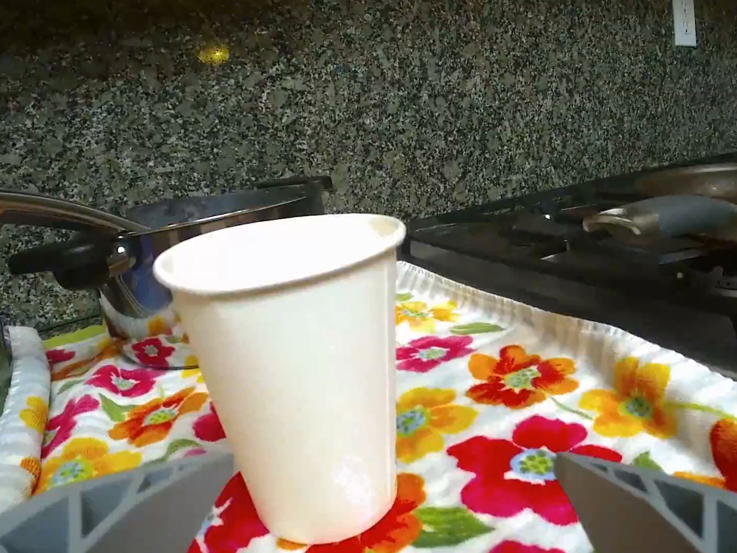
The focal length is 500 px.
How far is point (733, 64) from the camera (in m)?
0.970
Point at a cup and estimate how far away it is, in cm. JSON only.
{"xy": [284, 305], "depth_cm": 13.6}
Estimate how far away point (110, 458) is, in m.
0.251
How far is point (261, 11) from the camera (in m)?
0.548
